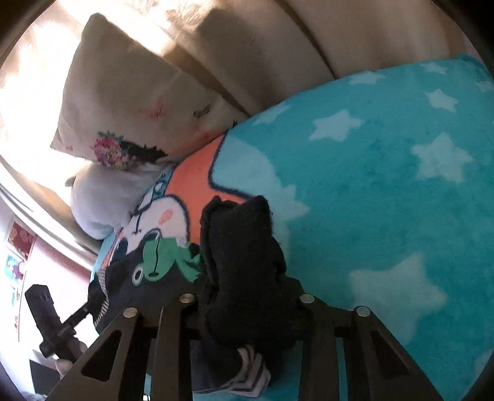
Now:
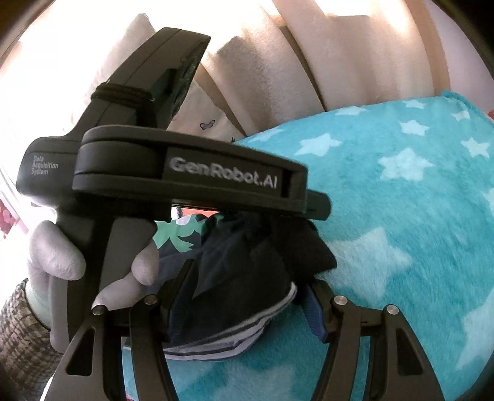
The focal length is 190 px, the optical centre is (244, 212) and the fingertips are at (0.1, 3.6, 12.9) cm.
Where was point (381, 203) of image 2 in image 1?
[419, 215]
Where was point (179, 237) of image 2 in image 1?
[185, 262]
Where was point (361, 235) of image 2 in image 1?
[396, 264]
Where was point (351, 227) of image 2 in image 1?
[385, 251]
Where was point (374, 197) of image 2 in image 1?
[410, 205]
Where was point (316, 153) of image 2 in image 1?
[334, 137]
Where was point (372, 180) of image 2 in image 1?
[407, 179]
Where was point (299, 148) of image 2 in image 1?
[313, 130]
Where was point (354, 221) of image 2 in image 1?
[388, 241]
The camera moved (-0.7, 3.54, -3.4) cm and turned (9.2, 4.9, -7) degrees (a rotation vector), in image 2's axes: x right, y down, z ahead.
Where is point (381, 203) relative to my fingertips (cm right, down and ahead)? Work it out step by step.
In image 1: (419, 215)
Lens distortion: too large to triangulate
Depth ≈ 12.1 cm
Right of the camera ≈ 10.7 cm
Down from the camera ≈ -0.7 cm
From the fingertips = (right, down, depth) - fingertips = (10.7, -0.7, 12.1) - (0.1, 3.6, 12.9) = (10.6, -4.3, -0.8) cm
Between the fingers? no
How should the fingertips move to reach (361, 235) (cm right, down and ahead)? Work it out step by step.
In image 1: (396, 264)
Lens distortion: too large to triangulate
Depth ≈ 11.3 cm
Right of the camera ≈ 8.1 cm
Down from the camera ≈ 1.6 cm
From the fingertips = (right, down, depth) - fingertips = (8.1, 1.6, 11.3) - (0.1, 3.6, 12.9) = (8.0, -2.0, -1.6) cm
Between the fingers? no
